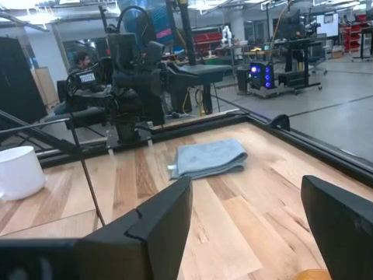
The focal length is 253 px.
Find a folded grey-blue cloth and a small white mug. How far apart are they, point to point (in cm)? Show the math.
Folded grey-blue cloth: pixel (206, 158), depth ≈ 55.4 cm
Small white mug: pixel (12, 173), depth ≈ 48.6 cm
Difference in the image plane ≈ 37.4 cm
Depth difference = 55.4 − 48.6 = 6.8 cm
Straight-line distance = √(difference in the image plane² + depth difference²) = √(37.4² + 6.8²) = 38.0 cm
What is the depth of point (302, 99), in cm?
423.2
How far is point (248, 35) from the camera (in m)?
5.114
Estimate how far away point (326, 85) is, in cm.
487.6
